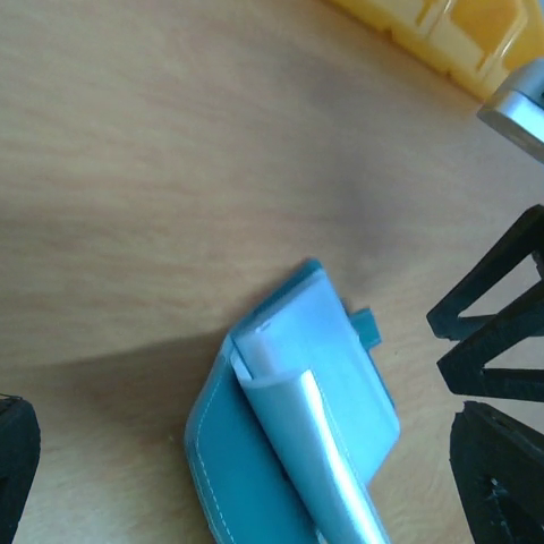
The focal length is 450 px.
**How far is the card holder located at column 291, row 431 from where the fingertips are?
Options: 77 mm | 54 mm**
77 mm

